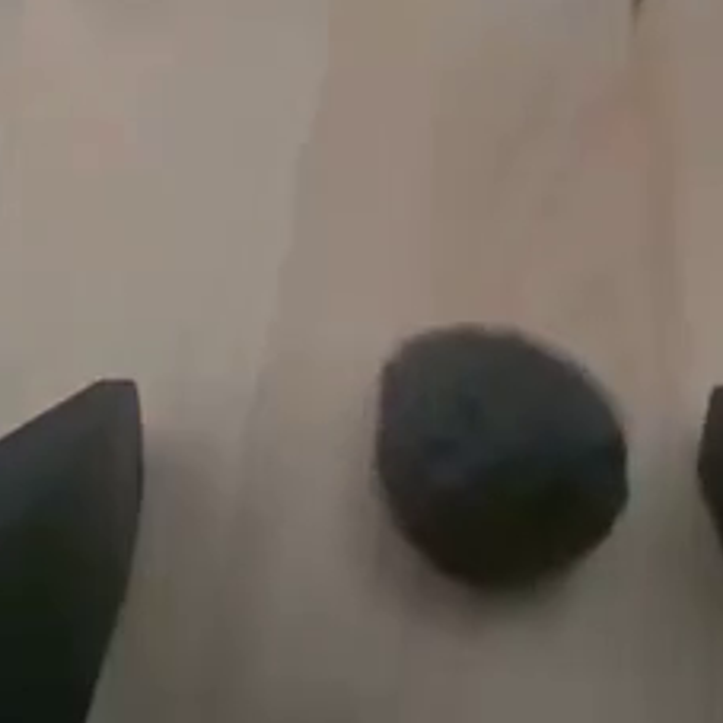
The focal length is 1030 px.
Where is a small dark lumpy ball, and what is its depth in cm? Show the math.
Pixel: (501, 441)
Opposite edges: (501, 332), (501, 584)
Size in the image = 584 − 332 = 252 px
Physical size ≈ 2.4 cm
Depth = focal length × physical size / size in the image = 1030 × 2.4 / 252 = 9.8 cm
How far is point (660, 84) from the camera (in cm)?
13.3
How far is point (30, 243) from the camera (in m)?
0.12
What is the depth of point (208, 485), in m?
0.11
